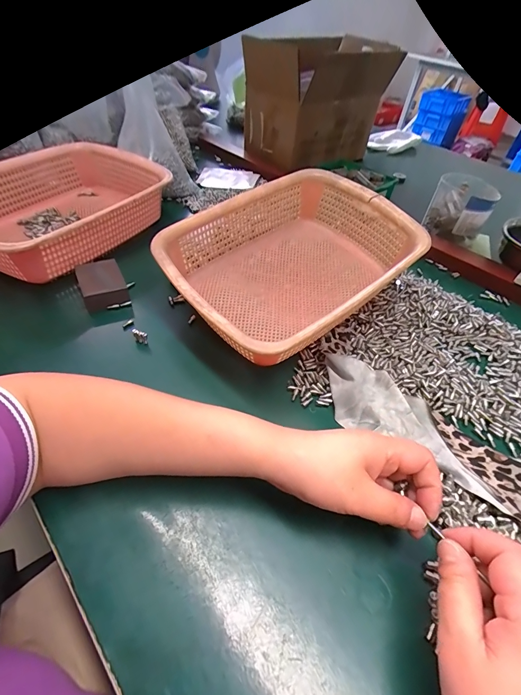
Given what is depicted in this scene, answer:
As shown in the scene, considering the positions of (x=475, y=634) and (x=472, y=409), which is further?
(x=472, y=409)

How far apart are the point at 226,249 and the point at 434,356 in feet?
0.97

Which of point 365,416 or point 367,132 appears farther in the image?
point 367,132

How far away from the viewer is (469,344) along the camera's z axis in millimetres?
418

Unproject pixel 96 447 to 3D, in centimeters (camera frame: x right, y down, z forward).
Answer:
(-12.2, 7.4, 24.8)

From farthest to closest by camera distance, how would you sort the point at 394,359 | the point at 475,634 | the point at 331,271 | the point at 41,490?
1. the point at 331,271
2. the point at 394,359
3. the point at 41,490
4. the point at 475,634

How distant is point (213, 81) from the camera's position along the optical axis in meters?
0.95

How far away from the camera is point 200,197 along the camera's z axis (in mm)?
645

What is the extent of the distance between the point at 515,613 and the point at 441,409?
20.0 centimetres

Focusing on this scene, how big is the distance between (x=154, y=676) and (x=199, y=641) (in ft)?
0.10

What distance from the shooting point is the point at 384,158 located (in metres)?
0.91

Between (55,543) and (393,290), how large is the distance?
446 millimetres

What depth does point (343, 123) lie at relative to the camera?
0.72m

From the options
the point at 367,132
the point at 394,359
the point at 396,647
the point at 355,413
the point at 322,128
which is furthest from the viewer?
the point at 367,132

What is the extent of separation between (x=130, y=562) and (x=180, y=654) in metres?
0.07

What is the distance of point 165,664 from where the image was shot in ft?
0.67

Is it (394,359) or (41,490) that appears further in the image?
(394,359)

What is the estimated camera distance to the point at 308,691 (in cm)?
20.1

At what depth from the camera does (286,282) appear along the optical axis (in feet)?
1.49

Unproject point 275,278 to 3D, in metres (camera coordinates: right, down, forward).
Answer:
(0.020, -0.094, 0.454)

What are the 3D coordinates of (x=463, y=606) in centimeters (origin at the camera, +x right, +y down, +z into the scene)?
(11.3, 14.4, 18.5)

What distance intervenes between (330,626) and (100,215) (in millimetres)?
470

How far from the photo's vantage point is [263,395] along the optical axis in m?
0.36
